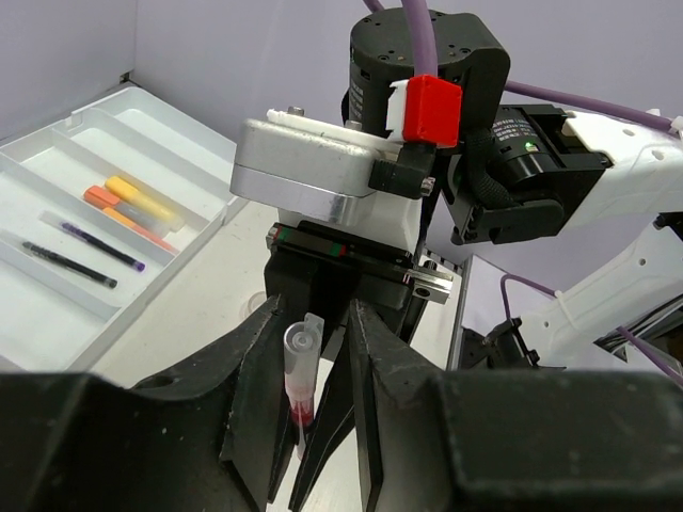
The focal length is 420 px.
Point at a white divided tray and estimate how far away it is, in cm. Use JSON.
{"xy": [60, 319], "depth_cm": 45.3}
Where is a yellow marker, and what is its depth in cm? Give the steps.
Location: (120, 187)
Edges: (107, 179), (180, 227)
Apparent span = √((180 − 107)² + (227 − 179)²) = 87 px
True span ≈ 11.8 cm
Depth = focal length × true span / apparent span = 420 × 11.8 / 87 = 57.0 cm
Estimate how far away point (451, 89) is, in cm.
12.3
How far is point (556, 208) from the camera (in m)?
0.23
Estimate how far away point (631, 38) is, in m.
0.53
